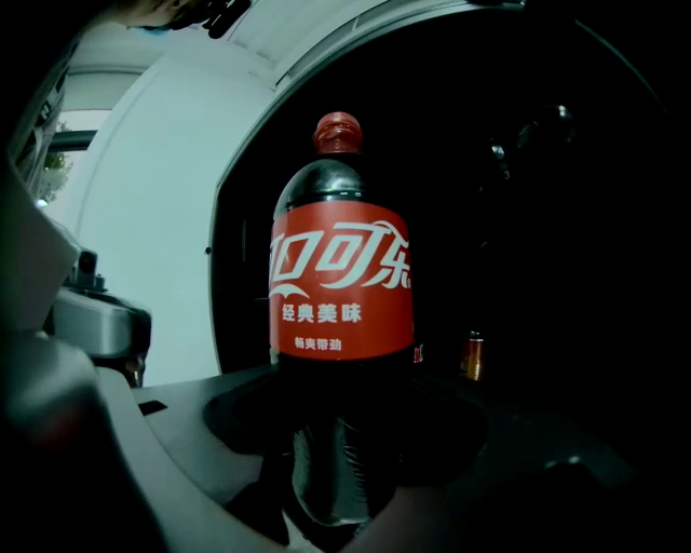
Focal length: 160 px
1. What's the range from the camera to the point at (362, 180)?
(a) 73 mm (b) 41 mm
a
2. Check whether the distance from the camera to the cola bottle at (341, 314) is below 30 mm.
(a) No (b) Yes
a
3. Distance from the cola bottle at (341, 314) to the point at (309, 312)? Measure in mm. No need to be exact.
13 mm
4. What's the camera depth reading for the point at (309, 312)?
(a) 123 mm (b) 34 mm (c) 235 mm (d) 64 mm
d
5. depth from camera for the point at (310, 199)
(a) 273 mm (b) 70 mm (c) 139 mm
b
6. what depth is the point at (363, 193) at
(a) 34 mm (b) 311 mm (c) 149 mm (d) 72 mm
d
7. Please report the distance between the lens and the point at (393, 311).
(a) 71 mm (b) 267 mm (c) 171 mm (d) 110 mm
a
